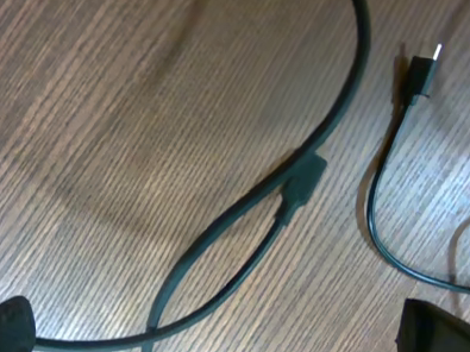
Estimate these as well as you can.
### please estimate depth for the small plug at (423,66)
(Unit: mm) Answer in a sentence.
It's roughly 170 millimetres from the lens.

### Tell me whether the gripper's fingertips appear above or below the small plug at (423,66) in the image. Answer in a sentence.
The gripper's fingertips appear below the small plug at (423,66) in the image.

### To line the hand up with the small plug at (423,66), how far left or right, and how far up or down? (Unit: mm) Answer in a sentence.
You'd go 88 millimetres right and 45 millimetres up.

